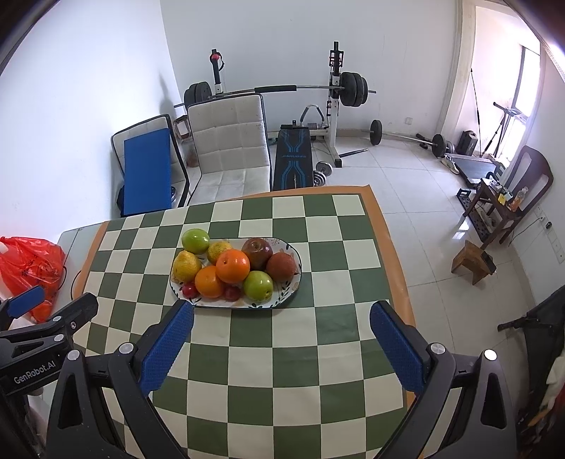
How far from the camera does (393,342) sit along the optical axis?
0.081 m

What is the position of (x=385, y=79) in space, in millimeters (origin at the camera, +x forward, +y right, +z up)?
(1584, 1065, 1638)

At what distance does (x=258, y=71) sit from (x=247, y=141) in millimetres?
1162

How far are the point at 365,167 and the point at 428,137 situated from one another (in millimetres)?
1318

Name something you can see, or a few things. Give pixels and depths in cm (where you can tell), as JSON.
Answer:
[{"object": "small wooden stool", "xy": [471, 261]}, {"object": "oval patterned plate", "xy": [288, 286], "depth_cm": 41.0}]

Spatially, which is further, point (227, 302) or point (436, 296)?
point (436, 296)

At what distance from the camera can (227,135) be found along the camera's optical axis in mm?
1018

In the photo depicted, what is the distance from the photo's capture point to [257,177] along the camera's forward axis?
1108 millimetres

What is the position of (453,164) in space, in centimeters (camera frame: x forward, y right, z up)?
(178.1, 196.0, 85.8)

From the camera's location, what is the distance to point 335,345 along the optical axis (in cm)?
34.9

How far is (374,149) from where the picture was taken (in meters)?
2.008

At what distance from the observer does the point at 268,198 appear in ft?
1.878

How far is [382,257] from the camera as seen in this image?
44.7 centimetres

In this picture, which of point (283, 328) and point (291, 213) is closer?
point (283, 328)

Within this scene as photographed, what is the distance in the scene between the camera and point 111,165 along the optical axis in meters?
0.925

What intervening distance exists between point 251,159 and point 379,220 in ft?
2.720

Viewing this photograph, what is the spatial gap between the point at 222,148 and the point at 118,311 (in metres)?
0.949

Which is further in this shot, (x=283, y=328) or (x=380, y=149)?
(x=380, y=149)
